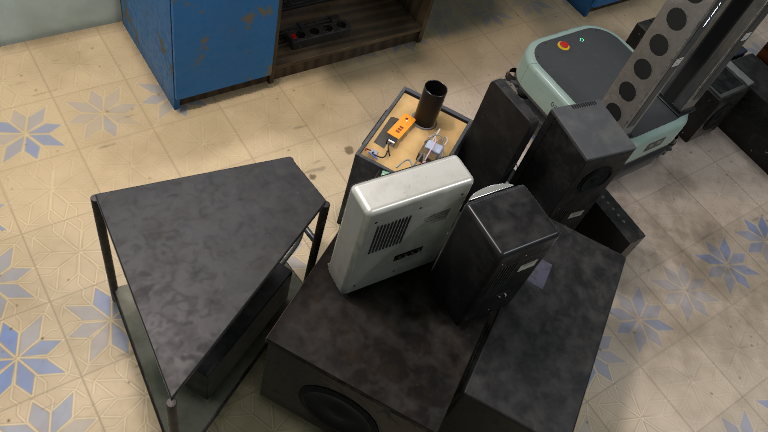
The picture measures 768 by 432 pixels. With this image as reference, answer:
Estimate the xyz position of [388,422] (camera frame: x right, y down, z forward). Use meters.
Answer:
(0.010, 0.478, 1.602)

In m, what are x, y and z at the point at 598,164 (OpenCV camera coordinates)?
(0.577, -0.139, 1.863)

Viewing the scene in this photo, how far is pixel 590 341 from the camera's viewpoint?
5.734 feet

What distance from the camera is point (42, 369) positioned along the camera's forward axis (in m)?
1.76

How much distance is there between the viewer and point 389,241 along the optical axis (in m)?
1.54

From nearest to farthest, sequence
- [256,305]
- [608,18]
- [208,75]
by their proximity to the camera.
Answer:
[256,305]
[208,75]
[608,18]

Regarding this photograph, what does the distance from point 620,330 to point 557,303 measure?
1.730 ft

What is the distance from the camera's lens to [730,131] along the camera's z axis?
285.9 centimetres

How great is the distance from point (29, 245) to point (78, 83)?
0.65 meters

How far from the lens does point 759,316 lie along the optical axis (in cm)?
235.7

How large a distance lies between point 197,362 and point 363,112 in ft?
4.51

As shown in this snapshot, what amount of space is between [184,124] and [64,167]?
400 millimetres

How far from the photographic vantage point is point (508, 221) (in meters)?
1.48

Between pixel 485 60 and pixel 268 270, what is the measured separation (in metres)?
1.67

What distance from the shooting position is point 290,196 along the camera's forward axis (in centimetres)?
163.2

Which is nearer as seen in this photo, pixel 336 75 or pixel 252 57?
pixel 252 57

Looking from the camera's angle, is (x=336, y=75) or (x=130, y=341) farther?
(x=336, y=75)

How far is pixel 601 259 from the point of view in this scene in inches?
75.24

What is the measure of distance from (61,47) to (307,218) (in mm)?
1363

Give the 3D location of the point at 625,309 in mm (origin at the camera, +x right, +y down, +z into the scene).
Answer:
(787, 305, 2255)

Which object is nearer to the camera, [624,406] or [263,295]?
[263,295]

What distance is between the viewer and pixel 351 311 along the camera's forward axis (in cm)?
165.0

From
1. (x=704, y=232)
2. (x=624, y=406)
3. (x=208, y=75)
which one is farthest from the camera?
(x=704, y=232)
